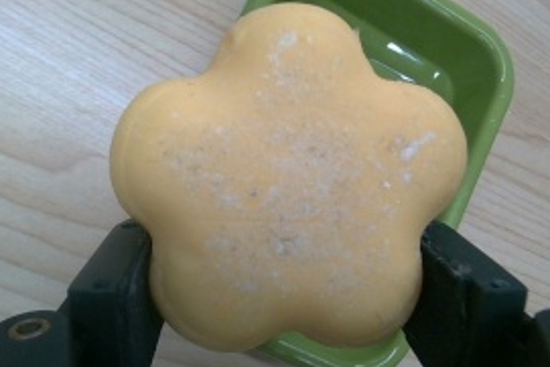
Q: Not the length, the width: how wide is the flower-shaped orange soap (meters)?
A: 0.059 meters
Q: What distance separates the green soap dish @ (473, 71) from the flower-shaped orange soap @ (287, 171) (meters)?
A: 0.124 meters
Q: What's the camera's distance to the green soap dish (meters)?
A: 0.159 meters
